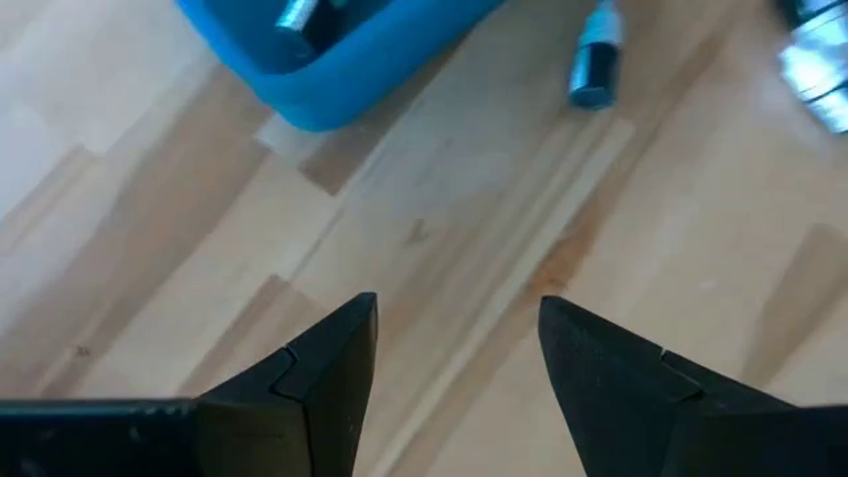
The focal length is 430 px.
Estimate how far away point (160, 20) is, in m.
0.188
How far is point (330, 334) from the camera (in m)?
0.080
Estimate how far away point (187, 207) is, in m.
0.181
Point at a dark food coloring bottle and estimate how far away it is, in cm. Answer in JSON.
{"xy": [592, 85], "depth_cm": 18.3}
